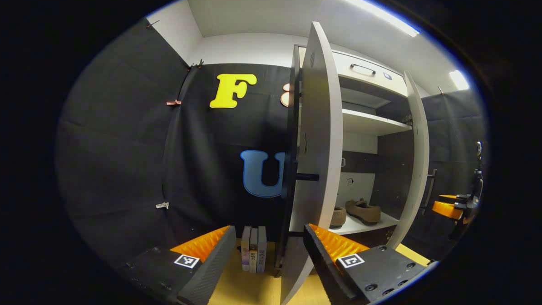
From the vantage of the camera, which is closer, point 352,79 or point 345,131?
point 352,79

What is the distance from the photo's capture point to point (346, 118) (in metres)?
0.480

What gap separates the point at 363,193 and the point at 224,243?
0.794 m

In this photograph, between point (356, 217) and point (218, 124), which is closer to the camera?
point (356, 217)

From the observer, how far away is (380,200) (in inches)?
21.70

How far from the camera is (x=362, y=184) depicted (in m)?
0.650

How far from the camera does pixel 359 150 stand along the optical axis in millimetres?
658

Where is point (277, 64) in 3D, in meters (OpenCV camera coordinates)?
(0.056, -0.830, 0.999)

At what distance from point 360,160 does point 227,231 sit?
73.7 centimetres

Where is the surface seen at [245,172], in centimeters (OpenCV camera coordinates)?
(-16.5, 14.6, 92.9)

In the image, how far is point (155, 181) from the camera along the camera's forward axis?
2.116ft

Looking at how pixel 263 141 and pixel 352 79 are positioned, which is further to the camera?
pixel 263 141

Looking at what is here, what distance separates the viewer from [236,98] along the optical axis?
0.939m

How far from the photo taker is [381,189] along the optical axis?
0.562 meters

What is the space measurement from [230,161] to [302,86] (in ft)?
2.255

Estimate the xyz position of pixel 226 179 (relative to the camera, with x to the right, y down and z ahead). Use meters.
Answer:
(-0.294, 0.200, 0.906)

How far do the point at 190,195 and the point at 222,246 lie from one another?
923 mm

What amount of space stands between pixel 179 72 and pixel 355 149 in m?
1.303

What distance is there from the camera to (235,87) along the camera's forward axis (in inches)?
37.09

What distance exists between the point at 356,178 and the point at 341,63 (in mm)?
621

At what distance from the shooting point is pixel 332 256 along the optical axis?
0.070 m
